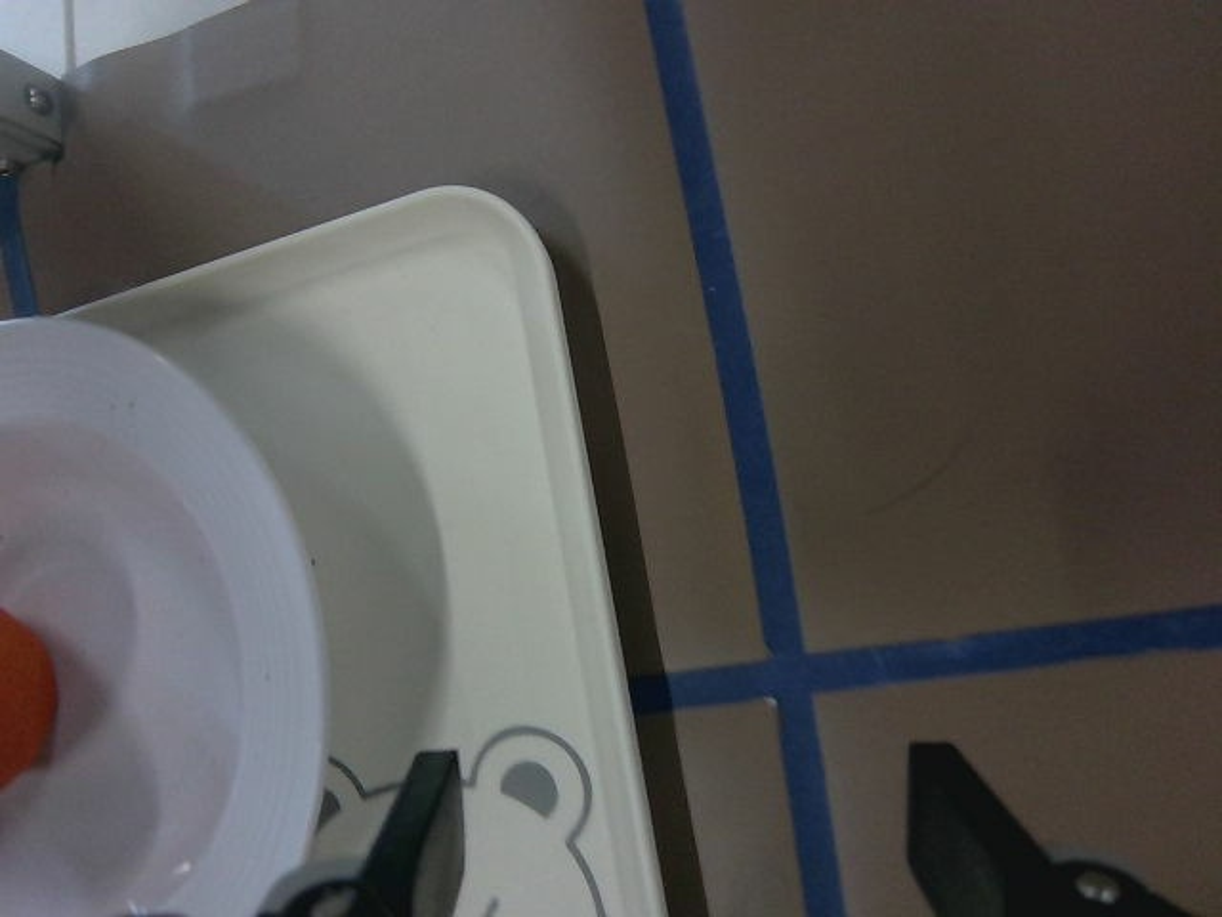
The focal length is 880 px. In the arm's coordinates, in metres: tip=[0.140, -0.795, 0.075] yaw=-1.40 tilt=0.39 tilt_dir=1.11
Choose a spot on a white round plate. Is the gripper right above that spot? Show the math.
White round plate: at (155, 562)
Where the gripper would land: (749, 721)
Gap right in the picture ~ -0.182 m
Gap up in the picture ~ 0.044 m
Picture right, in the arm's axes = (cos(yaw), sin(yaw)) = (cos(-1.40), sin(-1.40)) = (0.170, -0.985)
Picture up, in the arm's axes = (-sin(yaw), cos(yaw)) = (0.985, 0.170)
Move = gap right * picture right + gap up * picture up = -0.182 * (0.170, -0.985) + 0.044 * (0.985, 0.170) = (0.012, 0.187) m
Goal = tip + move = (0.140, -0.795) + (0.012, 0.187) = (0.152, -0.608) m
Length of the move = sqrt(0.012**2 + 0.187**2) = 0.187 m
Lined up (within 0.02 m)? 0.187 >= 0.02, so no
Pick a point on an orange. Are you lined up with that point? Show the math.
Orange: at (27, 677)
Where the gripper would land: (749, 721)
Gap right in the picture ~ -0.231 m
Gap up in the picture ~ 0.007 m
Picture right, in the arm's axes = (cos(yaw), sin(yaw)) = (cos(-1.40), sin(-1.40)) = (0.170, -0.985)
Picture up, in the arm's axes = (-sin(yaw), cos(yaw)) = (0.985, 0.170)
Move = gap right * picture right + gap up * picture up = -0.231 * (0.170, -0.985) + 0.007 * (0.985, 0.170) = (-0.032, 0.229) m
Goal = tip + move = (0.140, -0.795) + (-0.032, 0.229) = (0.108, -0.566) m
Length of the move = sqrt((-0.032)**2 + 0.229**2) = 0.231 m
Lined up (within 0.02 m)? 0.231 >= 0.02, so no
